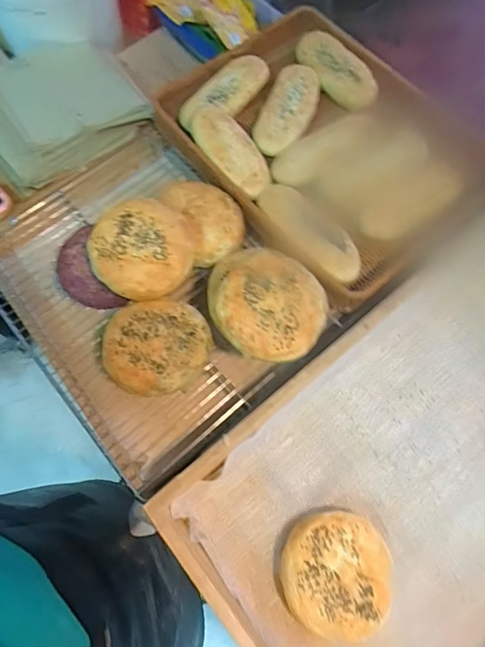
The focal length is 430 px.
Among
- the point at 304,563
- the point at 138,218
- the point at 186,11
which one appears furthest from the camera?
the point at 186,11

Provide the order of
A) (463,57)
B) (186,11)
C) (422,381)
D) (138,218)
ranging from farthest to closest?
(463,57) > (186,11) > (422,381) > (138,218)

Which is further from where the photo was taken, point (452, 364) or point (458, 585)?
point (452, 364)

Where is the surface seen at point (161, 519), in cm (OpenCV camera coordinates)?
(-7.8, 19.0, 42.2)

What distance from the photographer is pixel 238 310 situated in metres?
0.44

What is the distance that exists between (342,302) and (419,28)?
155.4 cm

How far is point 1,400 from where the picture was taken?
1344 mm

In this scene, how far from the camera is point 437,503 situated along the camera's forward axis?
0.49 m

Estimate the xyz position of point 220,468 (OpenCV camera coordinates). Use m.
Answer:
(-0.025, 0.167, 0.500)

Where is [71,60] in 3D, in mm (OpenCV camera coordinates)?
(-244, -376, 618)

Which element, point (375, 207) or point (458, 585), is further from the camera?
point (375, 207)

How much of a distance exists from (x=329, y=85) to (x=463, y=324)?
382 mm

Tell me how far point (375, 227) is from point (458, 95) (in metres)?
1.57

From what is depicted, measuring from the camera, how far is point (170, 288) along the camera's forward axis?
1.577 ft

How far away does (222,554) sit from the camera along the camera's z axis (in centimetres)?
46.7

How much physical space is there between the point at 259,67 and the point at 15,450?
122.8 cm

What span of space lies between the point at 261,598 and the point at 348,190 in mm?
482

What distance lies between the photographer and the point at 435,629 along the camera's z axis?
0.45 metres

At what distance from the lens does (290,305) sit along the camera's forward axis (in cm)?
44.8

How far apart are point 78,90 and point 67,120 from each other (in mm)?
58

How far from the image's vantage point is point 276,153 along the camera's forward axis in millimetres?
575

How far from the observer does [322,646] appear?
0.45m

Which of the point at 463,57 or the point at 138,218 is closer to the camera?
the point at 138,218
